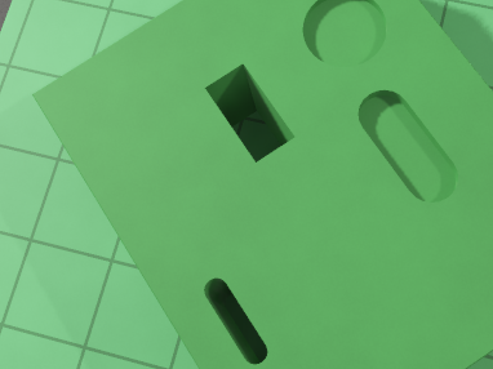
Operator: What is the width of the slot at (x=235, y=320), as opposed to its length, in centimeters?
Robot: 0.9
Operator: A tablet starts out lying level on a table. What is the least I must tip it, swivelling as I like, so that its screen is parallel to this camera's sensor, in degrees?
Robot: 18
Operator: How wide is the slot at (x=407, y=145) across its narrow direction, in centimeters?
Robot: 2.0
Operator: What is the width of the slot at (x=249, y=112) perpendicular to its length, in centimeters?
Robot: 1.9
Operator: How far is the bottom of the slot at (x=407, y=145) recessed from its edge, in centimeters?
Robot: 0.6
